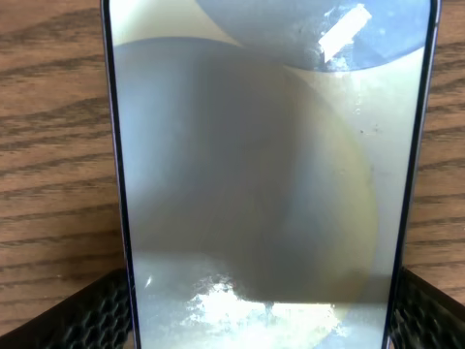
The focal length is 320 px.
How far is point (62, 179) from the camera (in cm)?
8.9
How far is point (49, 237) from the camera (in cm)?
9.3
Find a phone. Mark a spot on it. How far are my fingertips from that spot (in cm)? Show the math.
Where the fingertips would meet: at (249, 286), depth ≈ 9.5 cm
Phone: at (269, 88), depth ≈ 7.9 cm
Ahead = object depth − fingertip depth = 7.9 − 9.5 = -1.6 cm
Right of the fingertips ≈ 0.5 cm
Down from the fingertips ≈ -5.5 cm
Distance = √(ahead² + right² + down²) = √((-1.6)² + 0.5² + (-5.5)²) = 5.7 cm
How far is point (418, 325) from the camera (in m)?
0.070
